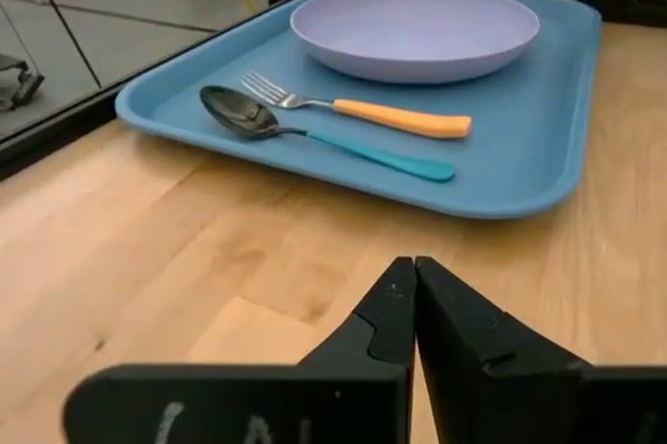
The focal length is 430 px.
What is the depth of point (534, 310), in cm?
21.5
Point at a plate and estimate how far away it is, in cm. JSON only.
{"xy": [412, 32], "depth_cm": 49.2}
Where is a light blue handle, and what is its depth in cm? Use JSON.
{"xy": [430, 170], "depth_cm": 29.5}
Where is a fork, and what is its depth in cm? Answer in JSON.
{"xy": [427, 124], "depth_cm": 32.7}
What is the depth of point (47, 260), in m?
0.242
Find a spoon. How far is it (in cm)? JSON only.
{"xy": [238, 111], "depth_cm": 32.9}
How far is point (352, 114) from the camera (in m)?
0.354
